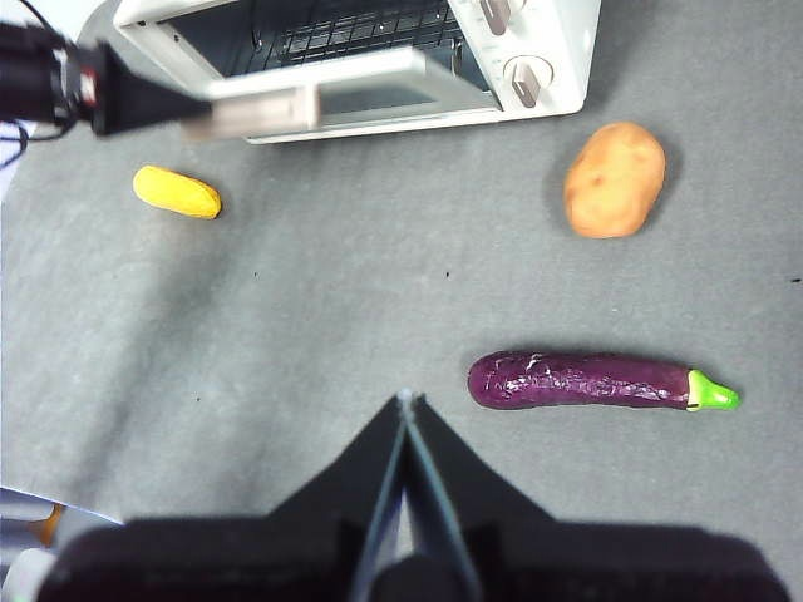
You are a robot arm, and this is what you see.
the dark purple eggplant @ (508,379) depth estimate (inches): 15
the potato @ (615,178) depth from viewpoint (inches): 16
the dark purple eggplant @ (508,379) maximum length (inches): 6
